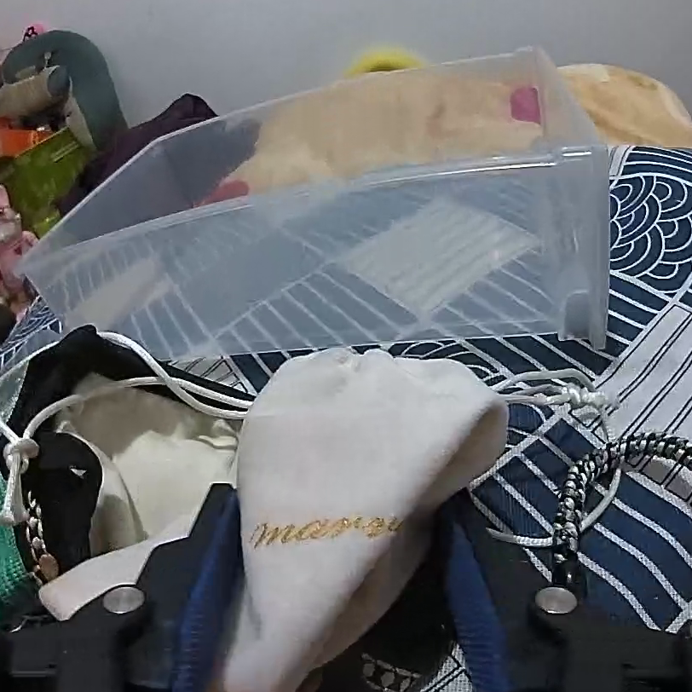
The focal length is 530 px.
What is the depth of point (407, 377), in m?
0.12
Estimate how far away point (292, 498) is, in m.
0.10
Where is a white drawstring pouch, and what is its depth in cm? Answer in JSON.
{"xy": [349, 498], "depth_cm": 9.9}
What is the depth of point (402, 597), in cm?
11.2
